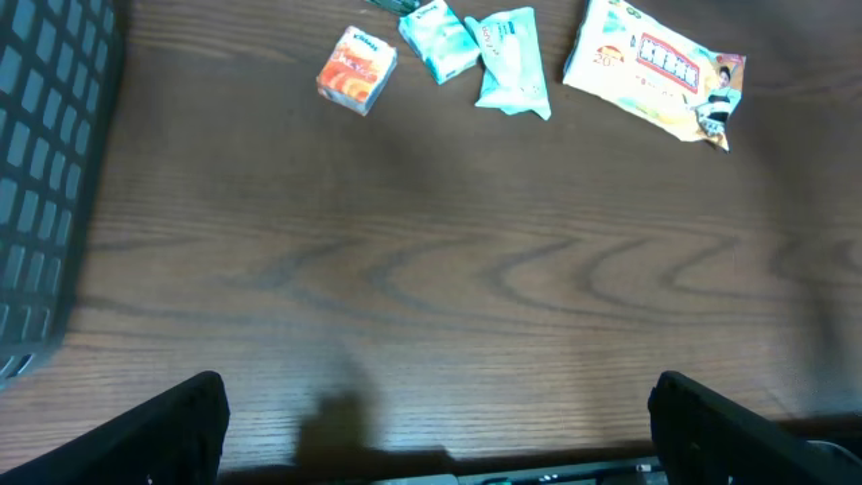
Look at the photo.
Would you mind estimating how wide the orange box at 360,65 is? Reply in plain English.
Roughly 5.7 cm.

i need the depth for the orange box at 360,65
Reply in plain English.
About 41.6 cm.

